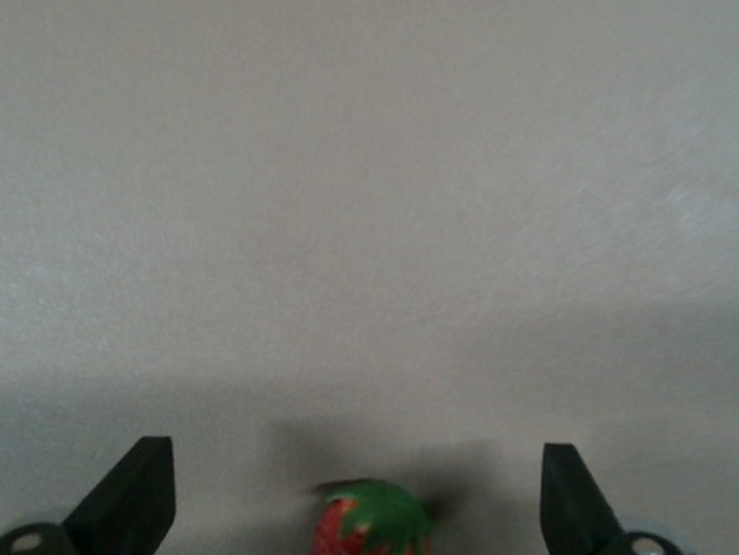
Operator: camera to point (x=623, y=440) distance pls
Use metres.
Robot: About 0.18 metres.
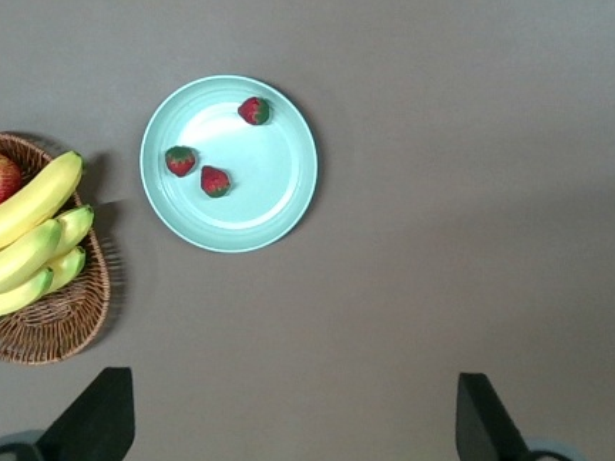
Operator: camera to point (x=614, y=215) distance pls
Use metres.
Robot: About 0.63 metres.
